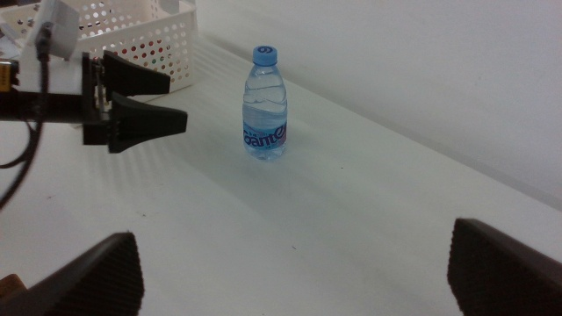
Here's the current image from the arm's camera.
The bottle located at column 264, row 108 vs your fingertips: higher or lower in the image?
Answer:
The bottle located at column 264, row 108 is higher in the image.
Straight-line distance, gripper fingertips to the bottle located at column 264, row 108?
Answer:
About 440 millimetres straight-line.
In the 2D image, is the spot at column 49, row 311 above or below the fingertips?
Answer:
In the 2D image, the spot at column 49, row 311 is below the fingertips.
